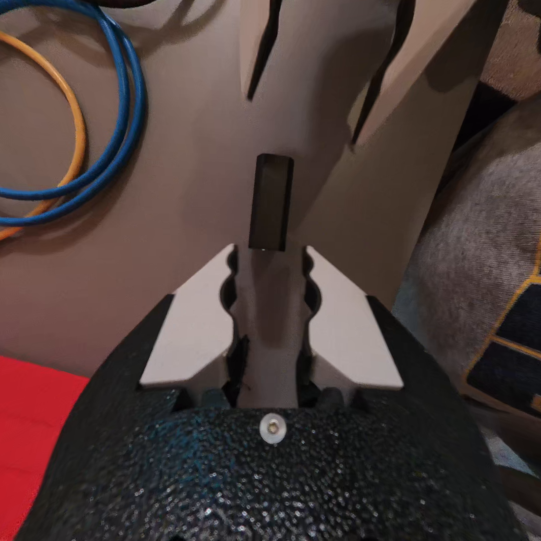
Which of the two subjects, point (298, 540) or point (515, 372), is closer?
point (298, 540)

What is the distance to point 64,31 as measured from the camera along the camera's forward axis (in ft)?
0.51

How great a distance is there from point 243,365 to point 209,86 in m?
0.21

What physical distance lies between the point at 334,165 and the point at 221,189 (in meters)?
0.09

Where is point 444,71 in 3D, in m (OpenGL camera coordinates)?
(0.133, 0.152, -0.174)

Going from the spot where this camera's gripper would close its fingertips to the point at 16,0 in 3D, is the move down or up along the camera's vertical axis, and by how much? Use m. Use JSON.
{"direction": "up", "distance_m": 0.154}

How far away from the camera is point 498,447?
0.537 ft

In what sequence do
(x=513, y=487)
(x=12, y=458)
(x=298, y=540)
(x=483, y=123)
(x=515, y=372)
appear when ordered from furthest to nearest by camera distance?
(x=483, y=123) > (x=513, y=487) > (x=515, y=372) > (x=12, y=458) > (x=298, y=540)

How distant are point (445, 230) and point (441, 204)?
2.7cm

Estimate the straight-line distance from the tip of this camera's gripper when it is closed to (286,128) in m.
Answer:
0.09

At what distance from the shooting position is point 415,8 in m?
0.08

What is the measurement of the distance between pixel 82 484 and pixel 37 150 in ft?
0.70

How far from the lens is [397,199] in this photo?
180 mm

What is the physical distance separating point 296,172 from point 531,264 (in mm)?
156

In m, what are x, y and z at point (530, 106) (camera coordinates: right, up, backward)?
(0.197, 0.125, -0.172)

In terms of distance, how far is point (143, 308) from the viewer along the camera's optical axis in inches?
6.81

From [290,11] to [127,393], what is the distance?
0.25 meters

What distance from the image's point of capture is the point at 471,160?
18.8 centimetres

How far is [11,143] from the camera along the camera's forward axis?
6.22 inches

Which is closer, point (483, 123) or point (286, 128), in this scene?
point (286, 128)

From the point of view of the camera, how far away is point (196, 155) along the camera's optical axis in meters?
0.17

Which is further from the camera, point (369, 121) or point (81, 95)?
point (81, 95)

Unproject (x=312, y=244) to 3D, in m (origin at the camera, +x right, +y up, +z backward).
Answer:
(0.033, 0.020, -0.178)

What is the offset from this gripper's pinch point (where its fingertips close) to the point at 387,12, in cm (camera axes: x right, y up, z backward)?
(8.6, 17.5, -1.5)

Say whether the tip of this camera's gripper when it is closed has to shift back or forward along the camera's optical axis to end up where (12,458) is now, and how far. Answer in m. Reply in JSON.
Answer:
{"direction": "back", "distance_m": 0.054}

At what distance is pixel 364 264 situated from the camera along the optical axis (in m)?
0.18

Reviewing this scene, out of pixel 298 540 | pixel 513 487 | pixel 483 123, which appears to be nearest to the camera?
pixel 298 540
